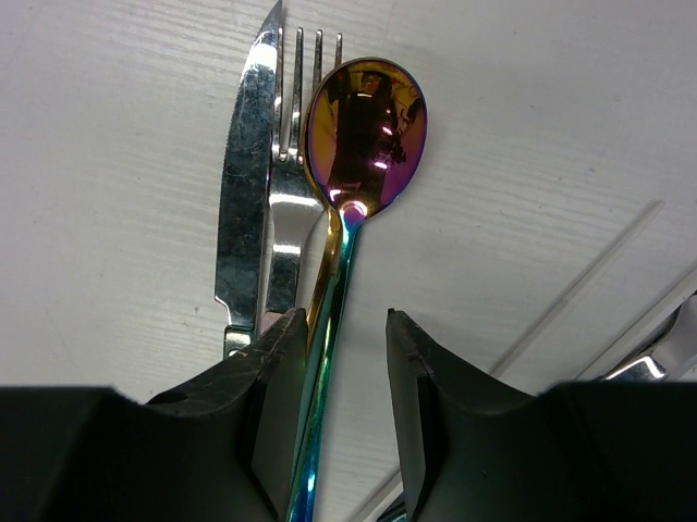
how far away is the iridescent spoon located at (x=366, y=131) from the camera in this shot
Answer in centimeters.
14.5 cm
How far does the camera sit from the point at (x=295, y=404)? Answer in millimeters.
127 mm
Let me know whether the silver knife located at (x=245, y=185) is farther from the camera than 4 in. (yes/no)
Yes
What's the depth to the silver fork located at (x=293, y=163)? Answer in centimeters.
16.2 cm
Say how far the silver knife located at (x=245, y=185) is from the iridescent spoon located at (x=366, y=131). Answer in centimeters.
5.1 cm
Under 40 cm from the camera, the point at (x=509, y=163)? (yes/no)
Yes
